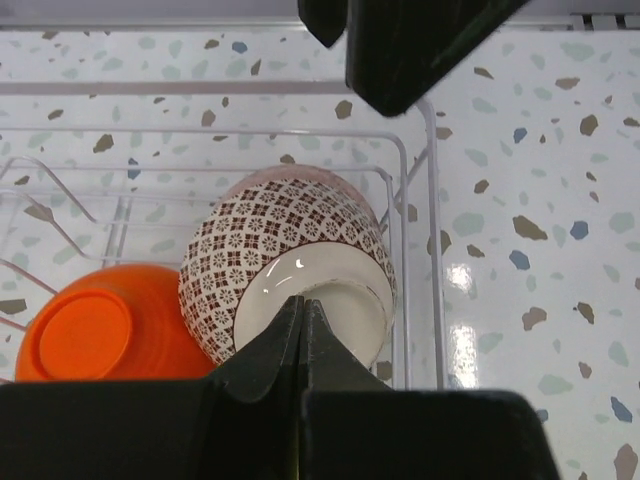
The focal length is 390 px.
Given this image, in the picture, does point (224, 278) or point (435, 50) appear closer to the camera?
point (435, 50)

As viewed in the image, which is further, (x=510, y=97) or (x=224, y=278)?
(x=510, y=97)

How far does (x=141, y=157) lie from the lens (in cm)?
31.9

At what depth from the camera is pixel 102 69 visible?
352 millimetres

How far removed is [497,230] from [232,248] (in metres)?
0.20

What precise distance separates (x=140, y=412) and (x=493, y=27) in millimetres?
72

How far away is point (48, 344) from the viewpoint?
7.19 inches

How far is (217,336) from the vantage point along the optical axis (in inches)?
6.60

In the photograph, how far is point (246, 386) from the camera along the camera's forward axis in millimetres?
72

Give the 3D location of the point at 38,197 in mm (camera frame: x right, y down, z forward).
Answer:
(-234, -37, 313)

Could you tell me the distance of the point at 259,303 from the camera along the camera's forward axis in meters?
0.15

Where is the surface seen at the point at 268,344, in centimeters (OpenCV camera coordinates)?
(-1.5, 2.6, 9.8)

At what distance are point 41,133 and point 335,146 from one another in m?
0.25

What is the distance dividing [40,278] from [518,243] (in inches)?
13.96

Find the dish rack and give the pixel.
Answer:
(433, 230)

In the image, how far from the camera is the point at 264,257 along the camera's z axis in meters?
0.16

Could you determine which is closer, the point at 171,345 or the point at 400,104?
the point at 400,104

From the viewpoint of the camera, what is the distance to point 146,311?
20.0 centimetres
